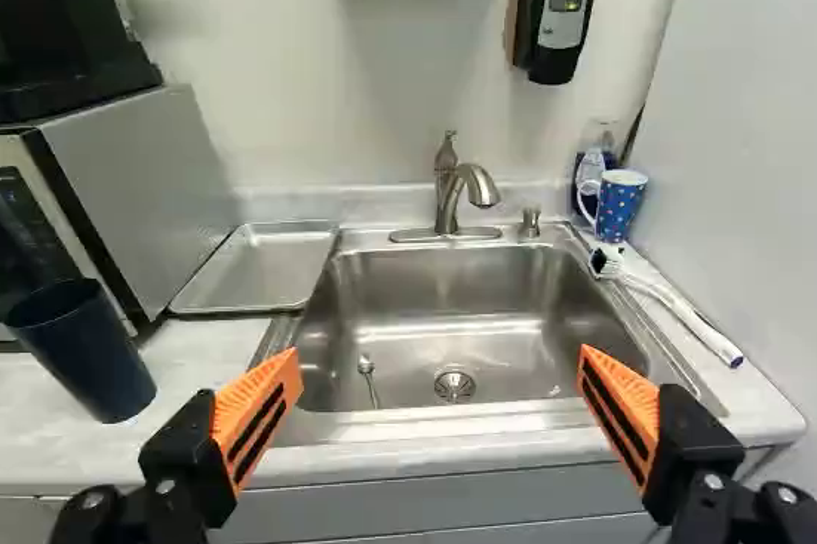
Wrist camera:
The nearer to the camera, of the steel sink and the microwave, is the microwave.
The length of the dark blue cup is about 182 mm.
distance from the dark blue cup to the blue mug is roughly 885 mm
Given the white-handled brush and the shallow metal tray, the farther one from the lens is the shallow metal tray.
